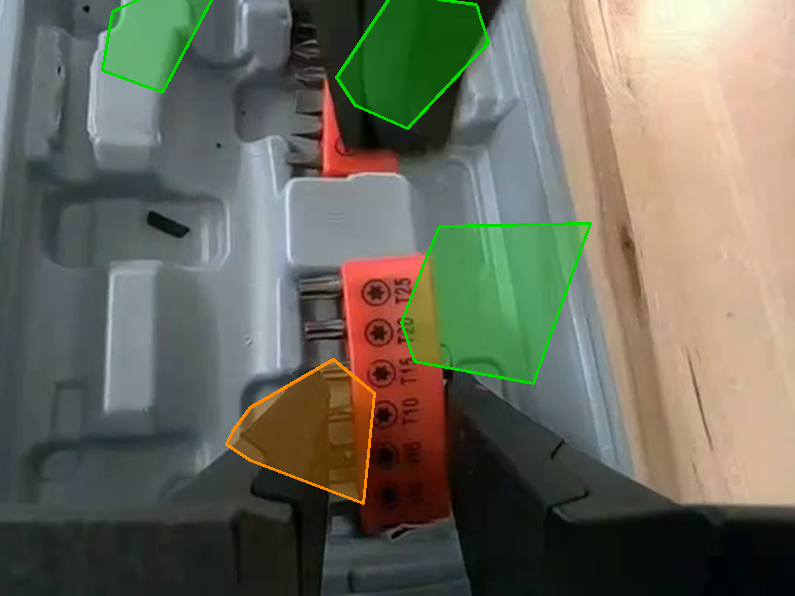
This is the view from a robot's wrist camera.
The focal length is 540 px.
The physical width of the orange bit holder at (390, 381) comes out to 1.6 centimetres.
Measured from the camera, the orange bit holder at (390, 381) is 9.5 centimetres away.
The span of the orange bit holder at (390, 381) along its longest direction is 4.7 centimetres.
